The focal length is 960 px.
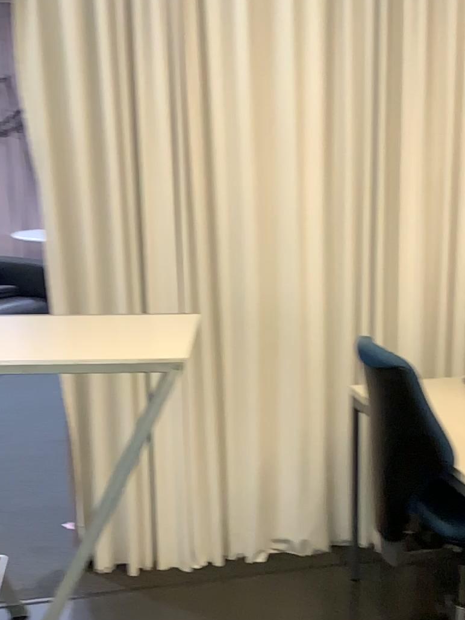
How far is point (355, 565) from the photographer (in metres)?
3.42

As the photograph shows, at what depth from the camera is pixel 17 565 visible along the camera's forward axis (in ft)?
11.9

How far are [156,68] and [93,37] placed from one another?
22cm

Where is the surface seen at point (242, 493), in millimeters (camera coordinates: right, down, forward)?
(38, 690, 3583)

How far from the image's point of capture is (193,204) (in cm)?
335

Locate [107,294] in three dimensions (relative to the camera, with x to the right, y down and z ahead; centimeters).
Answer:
(-44, -5, 341)

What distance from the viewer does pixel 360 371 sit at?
8.42 feet

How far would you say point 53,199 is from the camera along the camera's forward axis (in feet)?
10.9

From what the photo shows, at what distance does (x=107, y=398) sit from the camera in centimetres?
350

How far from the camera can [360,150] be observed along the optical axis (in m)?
3.40

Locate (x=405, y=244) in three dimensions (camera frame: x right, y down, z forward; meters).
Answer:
(0.63, -0.24, 3.49)

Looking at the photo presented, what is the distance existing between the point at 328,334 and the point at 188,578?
104 centimetres

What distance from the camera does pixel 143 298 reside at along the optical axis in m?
3.40

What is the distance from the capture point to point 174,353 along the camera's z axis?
7.42 feet
